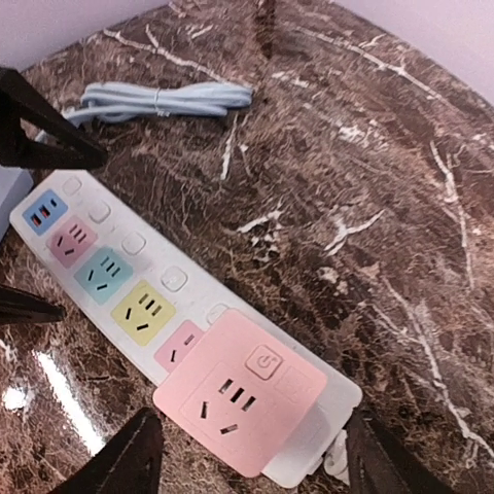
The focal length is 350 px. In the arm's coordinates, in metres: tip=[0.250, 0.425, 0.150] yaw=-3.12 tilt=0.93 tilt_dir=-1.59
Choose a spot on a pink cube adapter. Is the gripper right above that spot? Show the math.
Pink cube adapter: at (239, 391)
Spot straight below the gripper: (250, 424)
Gap right in the picture ≈ -0.005 m
Gap up in the picture ≈ 0.014 m
Picture right, in the arm's axes = (cos(yaw), sin(yaw)) = (cos(-3.12), sin(-3.12)) = (-1.000, -0.022)
Picture up, in the arm's axes = (-sin(yaw), cos(yaw)) = (0.022, -1.000)
Move = gap right × picture right + gap up × picture up = -0.005 × (-1.000, -0.022) + 0.014 × (0.022, -1.000) = (0.005, -0.014) m
Target = tip + move = (0.250, 0.425) + (0.005, -0.014) = (0.255, 0.411) m
Distance to move = √(0.005² + (-0.014)²) = 0.015 m
Lined up (within 0.02 m)? 0.015 < 0.02, so yes
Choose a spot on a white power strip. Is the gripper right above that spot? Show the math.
White power strip: at (105, 272)
Spot straight below the gripper: (250, 424)
Gap right in the picture ≈ -0.099 m
Gap up in the picture ≈ 0.094 m
Picture right, in the arm's axes = (cos(yaw), sin(yaw)) = (cos(-3.12), sin(-3.12)) = (-1.000, -0.022)
Picture up, in the arm's axes = (-sin(yaw), cos(yaw)) = (0.022, -1.000)
Move = gap right × picture right + gap up × picture up = -0.099 × (-1.000, -0.022) + 0.094 × (0.022, -1.000) = (0.101, -0.092) m
Target = tip + move = (0.250, 0.425) + (0.101, -0.092) = (0.351, 0.333) m
Distance to move = √(0.101² + (-0.092)²) = 0.137 m
Lined up (within 0.02 m)? 0.137 ≥ 0.02, so no
